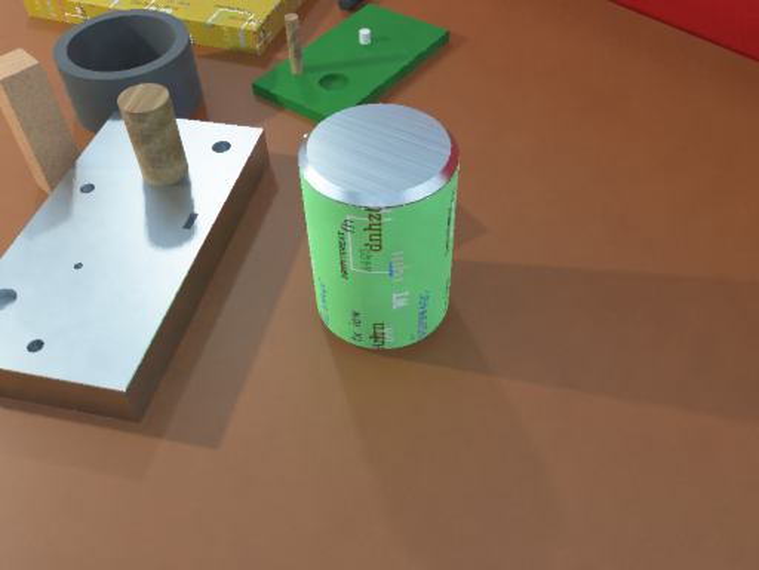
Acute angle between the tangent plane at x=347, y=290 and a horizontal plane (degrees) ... 90 deg
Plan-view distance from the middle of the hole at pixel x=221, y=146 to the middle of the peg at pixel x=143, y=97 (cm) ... 3.9 cm
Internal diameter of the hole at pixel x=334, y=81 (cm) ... 2.3 cm
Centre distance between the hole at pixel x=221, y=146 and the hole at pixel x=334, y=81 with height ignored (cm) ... 12.1 cm
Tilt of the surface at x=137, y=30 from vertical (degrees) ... 0 deg
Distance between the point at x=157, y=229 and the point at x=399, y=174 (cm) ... 16.8 cm
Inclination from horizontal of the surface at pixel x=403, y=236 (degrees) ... 90 deg
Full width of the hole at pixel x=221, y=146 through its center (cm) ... 1.3 cm
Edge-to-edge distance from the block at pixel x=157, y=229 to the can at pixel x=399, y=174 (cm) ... 6.5 cm
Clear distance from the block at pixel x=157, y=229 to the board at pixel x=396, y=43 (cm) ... 5.4 cm
